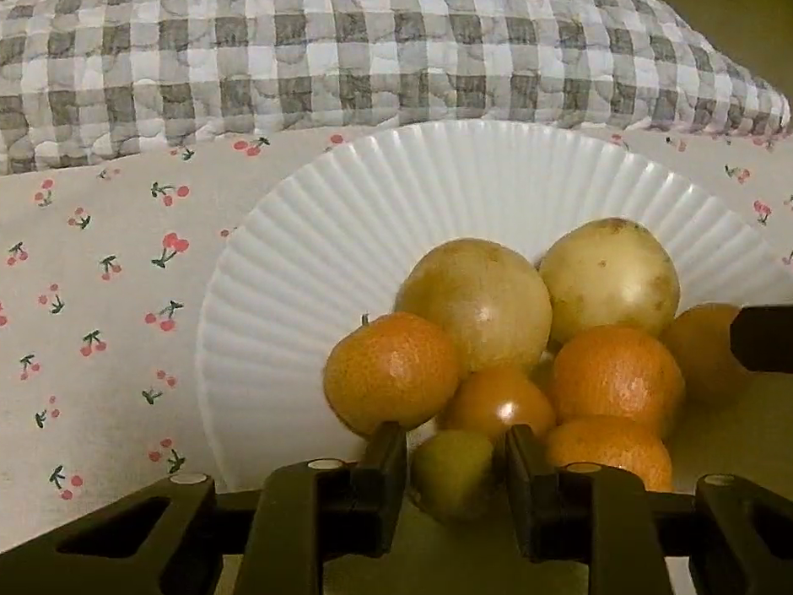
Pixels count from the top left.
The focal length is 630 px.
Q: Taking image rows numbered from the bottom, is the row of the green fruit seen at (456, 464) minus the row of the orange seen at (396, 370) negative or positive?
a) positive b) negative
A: b) negative
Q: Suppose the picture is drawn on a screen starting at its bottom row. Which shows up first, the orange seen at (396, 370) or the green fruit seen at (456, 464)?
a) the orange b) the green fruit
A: b) the green fruit
